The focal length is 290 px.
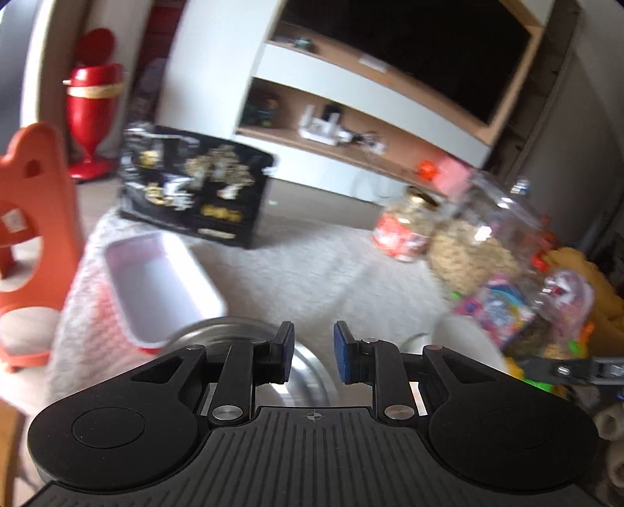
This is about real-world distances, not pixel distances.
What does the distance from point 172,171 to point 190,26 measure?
1.283m

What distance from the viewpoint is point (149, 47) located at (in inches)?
44.90

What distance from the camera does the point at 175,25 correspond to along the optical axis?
108.4 centimetres

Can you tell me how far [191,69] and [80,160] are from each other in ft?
2.423

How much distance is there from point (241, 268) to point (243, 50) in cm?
132.5

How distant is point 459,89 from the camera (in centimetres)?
159.5

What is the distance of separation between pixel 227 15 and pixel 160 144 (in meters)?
1.249

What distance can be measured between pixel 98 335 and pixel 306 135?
69.30 inches

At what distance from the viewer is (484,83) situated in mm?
1565

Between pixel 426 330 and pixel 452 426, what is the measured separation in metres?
0.465

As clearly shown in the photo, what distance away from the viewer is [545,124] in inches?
75.48

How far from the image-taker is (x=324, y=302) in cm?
44.1

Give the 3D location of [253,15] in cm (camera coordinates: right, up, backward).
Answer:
(-29.4, 120.6, -105.5)

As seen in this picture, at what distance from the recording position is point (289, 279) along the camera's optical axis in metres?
0.454

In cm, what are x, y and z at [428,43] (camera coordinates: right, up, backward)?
(73.4, 134.7, -136.5)

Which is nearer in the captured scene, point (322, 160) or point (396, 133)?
point (322, 160)

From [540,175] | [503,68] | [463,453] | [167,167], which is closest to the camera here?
[463,453]

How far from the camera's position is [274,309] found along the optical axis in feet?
1.296

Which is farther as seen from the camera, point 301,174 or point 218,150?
point 301,174

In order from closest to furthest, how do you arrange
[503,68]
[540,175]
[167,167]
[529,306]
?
[167,167], [529,306], [503,68], [540,175]

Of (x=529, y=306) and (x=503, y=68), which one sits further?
(x=503, y=68)

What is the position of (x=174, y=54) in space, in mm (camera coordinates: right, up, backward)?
(-709, 1046, -1104)

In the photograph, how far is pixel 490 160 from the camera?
2.057 meters
